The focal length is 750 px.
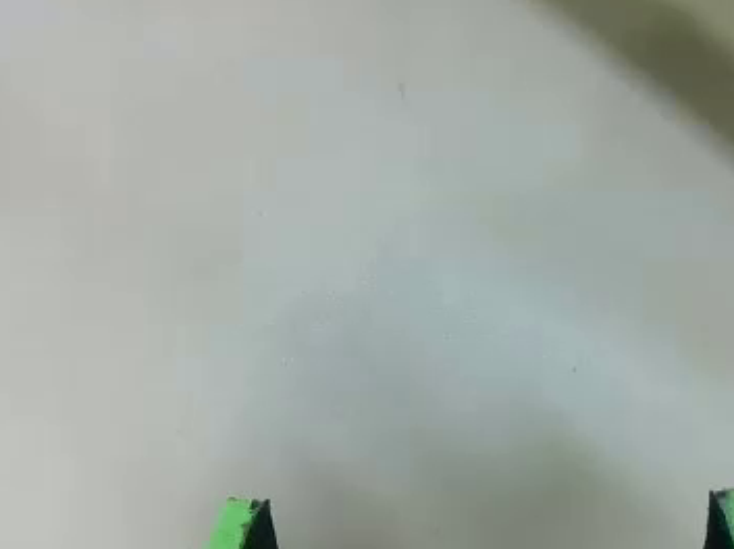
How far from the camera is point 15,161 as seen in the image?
256 mm

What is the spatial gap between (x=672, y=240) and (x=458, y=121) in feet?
0.281

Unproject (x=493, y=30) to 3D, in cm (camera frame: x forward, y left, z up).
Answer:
(25.8, -4.4, 8.8)

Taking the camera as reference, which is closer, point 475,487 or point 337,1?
point 475,487

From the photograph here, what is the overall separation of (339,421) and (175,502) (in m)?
0.063

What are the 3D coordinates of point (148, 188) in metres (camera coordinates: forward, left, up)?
(0.253, 0.076, 0.030)

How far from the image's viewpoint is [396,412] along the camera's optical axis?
0.242 metres

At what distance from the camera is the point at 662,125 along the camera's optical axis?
0.252 meters

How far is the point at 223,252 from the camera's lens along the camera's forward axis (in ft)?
0.820

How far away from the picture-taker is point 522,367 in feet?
0.796

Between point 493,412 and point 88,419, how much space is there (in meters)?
0.138

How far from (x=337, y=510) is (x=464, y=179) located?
11.8 centimetres

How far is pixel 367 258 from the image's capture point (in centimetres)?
24.8

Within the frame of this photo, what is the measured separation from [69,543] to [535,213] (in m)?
0.198

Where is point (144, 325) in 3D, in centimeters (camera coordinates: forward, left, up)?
(24.7, 7.6, -1.7)

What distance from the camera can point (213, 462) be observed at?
241 mm

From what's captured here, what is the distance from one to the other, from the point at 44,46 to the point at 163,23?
0.158 ft

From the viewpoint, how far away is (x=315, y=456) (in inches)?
9.47

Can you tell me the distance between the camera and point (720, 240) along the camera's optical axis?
0.808ft

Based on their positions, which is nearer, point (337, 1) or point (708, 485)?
point (708, 485)
